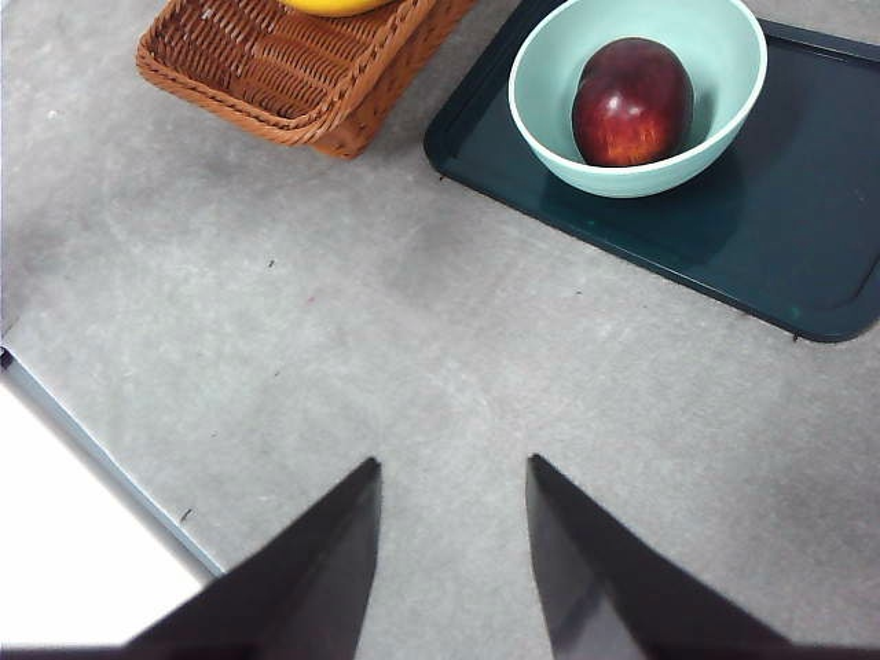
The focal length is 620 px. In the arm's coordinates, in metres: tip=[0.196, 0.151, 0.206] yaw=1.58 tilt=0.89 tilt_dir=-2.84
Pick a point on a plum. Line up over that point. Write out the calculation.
Plum: pixel (633, 102)
Spot straight below the gripper: (586, 570)
Offset right in the image ≈ 0.050 m
Offset up in the image ≈ 0.199 m
Image right, in the arm's axes = (cos(yaw), sin(yaw)) = (cos(1.58), sin(1.58)) = (-0.009, 1.000)
Image up, in the arm's axes = (-sin(yaw), cos(yaw)) = (-1.000, -0.009)
Move = offset right · image right + offset up · image up = 0.050 · (-0.009, 1.000) + 0.199 · (-1.000, -0.009) = (-0.199, 0.048) m
New position = tip + move = (0.196, 0.151) + (-0.199, 0.048) = (-0.003, 0.199) m
Length of the move = √((-0.199)² + 0.048²) = 0.205 m
Lined up already (within 0.02 m)? 0.205 ≥ 0.02, so no
